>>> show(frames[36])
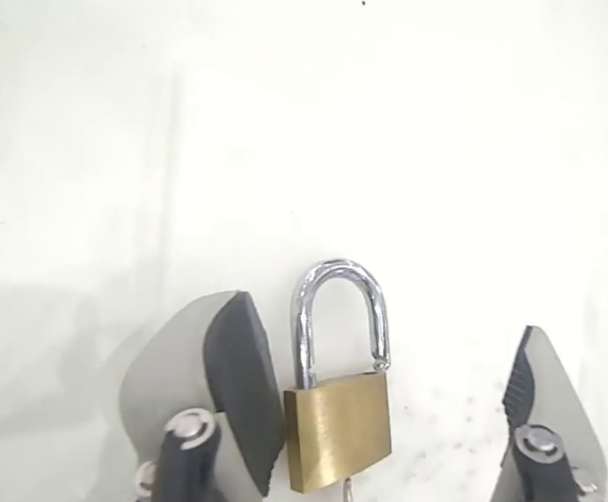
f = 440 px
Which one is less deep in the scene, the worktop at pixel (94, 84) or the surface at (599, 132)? worktop at pixel (94, 84)
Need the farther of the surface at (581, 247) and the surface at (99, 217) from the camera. surface at (581, 247)
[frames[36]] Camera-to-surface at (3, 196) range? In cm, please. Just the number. 11.2
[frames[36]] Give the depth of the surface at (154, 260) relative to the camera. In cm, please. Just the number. 12.9
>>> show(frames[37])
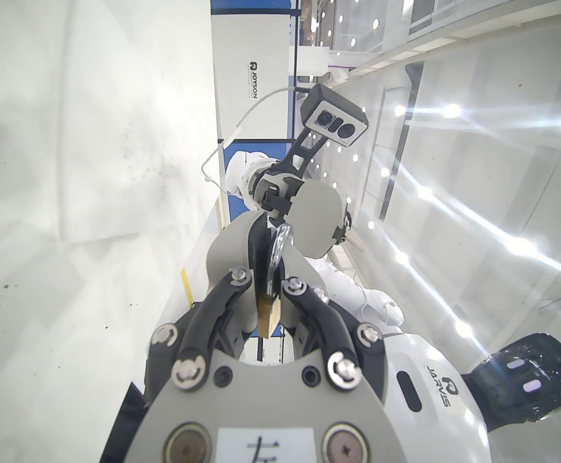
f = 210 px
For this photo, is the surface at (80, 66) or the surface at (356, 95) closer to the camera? surface at (80, 66)
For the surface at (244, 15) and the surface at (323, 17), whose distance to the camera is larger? surface at (323, 17)
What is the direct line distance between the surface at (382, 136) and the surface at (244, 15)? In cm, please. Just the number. 586.4
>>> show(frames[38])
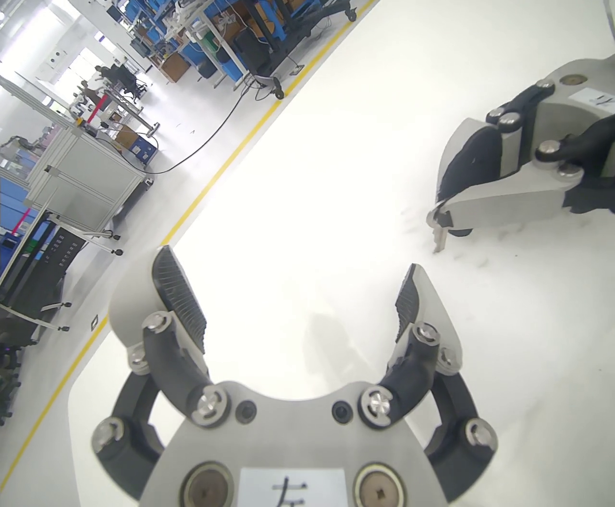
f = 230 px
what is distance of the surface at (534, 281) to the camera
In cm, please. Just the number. 14.9
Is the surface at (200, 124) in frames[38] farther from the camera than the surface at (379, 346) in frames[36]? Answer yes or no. Yes.
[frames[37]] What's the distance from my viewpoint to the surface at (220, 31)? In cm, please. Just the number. 218.3
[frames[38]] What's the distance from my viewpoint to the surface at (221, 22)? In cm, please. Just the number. 233.0
